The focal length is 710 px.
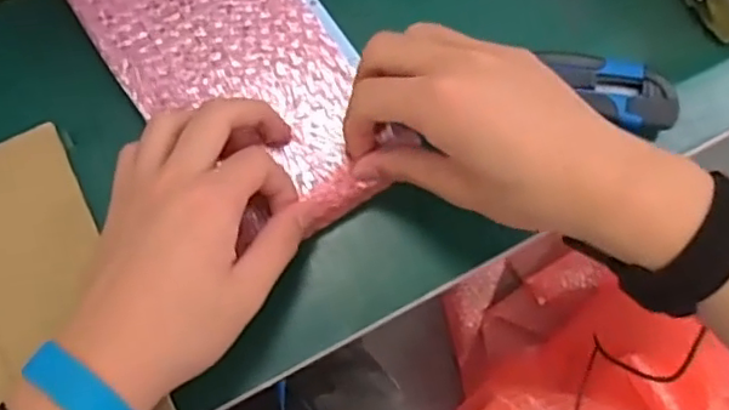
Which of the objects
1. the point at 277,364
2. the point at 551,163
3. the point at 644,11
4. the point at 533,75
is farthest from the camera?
the point at 644,11

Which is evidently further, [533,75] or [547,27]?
[547,27]

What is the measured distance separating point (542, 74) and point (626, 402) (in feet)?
2.295

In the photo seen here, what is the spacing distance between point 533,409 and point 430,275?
0.368m

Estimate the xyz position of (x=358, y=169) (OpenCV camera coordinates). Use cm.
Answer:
(-0.5, -2.1, 39.2)

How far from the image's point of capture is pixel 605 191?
1.046 feet

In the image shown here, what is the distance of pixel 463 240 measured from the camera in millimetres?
410

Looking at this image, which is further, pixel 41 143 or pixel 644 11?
pixel 644 11

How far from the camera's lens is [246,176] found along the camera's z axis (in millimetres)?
357

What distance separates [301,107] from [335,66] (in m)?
0.033

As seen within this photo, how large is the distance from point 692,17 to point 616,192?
8.36 inches

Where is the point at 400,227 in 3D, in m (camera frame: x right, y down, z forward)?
(0.020, 0.012, 0.418)

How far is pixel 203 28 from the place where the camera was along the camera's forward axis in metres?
0.417

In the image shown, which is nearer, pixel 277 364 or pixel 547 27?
pixel 277 364

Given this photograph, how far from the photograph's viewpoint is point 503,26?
0.494 metres

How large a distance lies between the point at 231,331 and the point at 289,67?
0.527 ft

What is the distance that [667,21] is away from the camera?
471 millimetres

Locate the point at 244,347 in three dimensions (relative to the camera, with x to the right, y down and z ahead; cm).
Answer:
(-6.8, 7.8, 39.7)

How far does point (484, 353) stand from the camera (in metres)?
1.117

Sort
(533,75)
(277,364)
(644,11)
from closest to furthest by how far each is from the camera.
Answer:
(533,75) → (277,364) → (644,11)

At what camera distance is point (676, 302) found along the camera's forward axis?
33.7 cm

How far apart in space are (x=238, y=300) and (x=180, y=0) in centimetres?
19.6

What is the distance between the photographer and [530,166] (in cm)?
32.1
